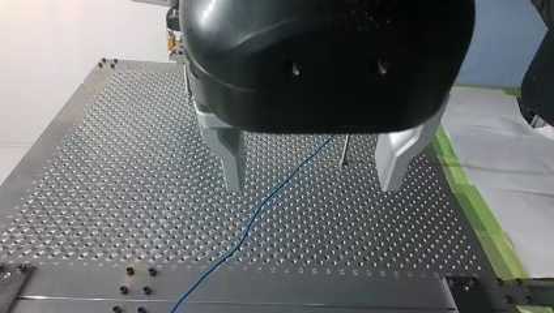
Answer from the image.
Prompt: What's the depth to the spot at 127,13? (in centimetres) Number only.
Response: 141.9

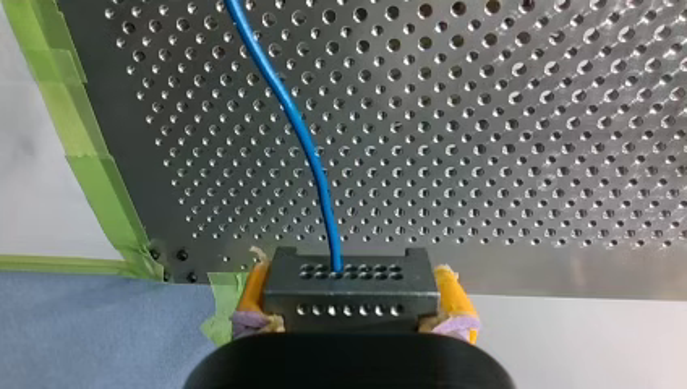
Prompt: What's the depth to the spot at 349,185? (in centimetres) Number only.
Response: 39.5

